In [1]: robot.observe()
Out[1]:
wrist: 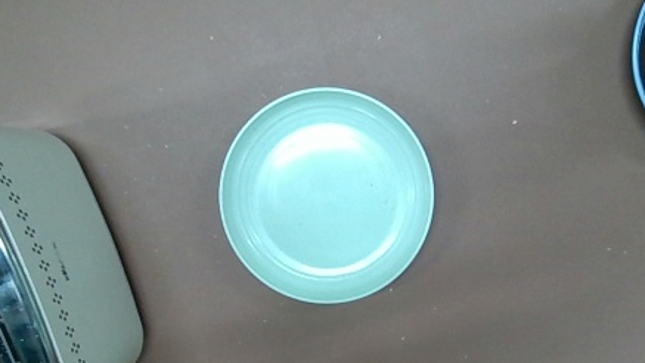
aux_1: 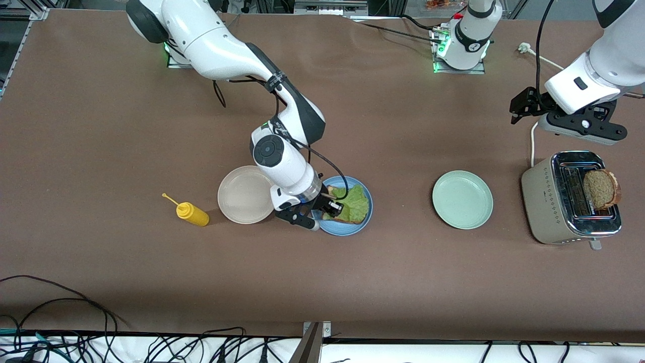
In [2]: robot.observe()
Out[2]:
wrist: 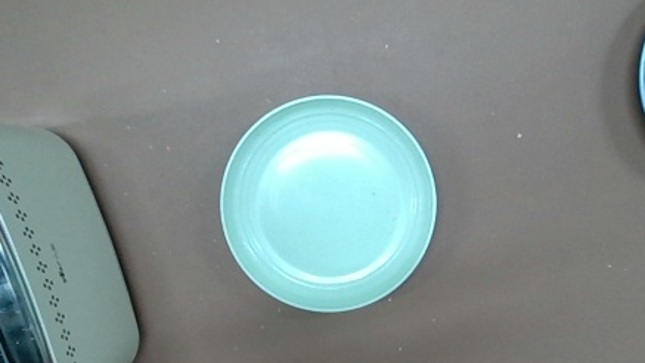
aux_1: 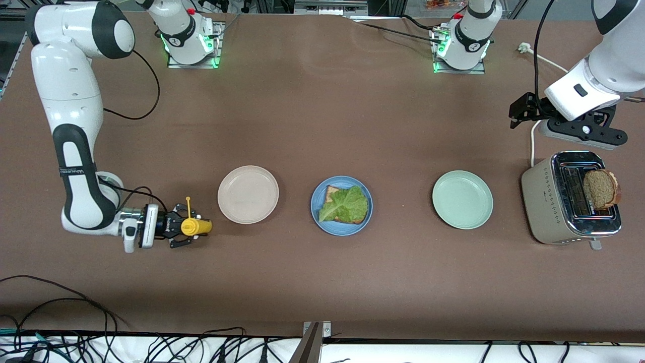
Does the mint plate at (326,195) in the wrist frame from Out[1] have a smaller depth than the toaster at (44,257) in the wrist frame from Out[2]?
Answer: no
